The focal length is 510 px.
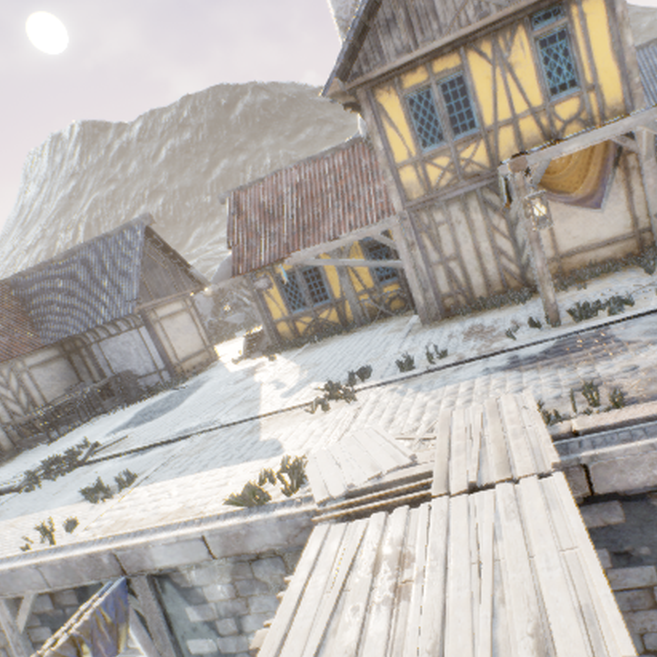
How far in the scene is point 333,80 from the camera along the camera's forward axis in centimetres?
1204

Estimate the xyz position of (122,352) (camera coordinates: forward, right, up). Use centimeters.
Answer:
(2058, -773, -104)

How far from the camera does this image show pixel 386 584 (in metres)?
3.65

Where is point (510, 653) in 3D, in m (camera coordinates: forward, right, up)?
(2.67, 1.05, -1.87)

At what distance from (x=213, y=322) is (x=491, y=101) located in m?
25.0

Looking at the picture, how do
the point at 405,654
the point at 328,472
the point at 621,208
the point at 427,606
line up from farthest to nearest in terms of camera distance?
the point at 621,208
the point at 328,472
the point at 427,606
the point at 405,654

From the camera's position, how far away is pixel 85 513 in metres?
9.06

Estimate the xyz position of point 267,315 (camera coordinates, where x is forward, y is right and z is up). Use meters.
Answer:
(18.52, -2.04, 0.36)

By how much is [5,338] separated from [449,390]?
1805 centimetres

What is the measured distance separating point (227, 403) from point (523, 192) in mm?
8651

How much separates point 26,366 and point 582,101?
19.4m

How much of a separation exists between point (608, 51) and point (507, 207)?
3.65 m

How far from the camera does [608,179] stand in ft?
36.8

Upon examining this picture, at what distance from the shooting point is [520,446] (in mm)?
4839

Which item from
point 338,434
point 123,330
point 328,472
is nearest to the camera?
point 328,472

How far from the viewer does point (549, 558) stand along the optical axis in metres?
3.21

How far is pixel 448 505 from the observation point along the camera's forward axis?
4.33m

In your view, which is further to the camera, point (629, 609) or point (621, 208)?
point (621, 208)

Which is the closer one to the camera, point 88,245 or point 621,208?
point 621,208

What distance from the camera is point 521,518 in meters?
3.79

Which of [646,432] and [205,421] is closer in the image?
[646,432]

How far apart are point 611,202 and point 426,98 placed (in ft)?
16.2

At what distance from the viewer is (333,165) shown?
18.2 meters
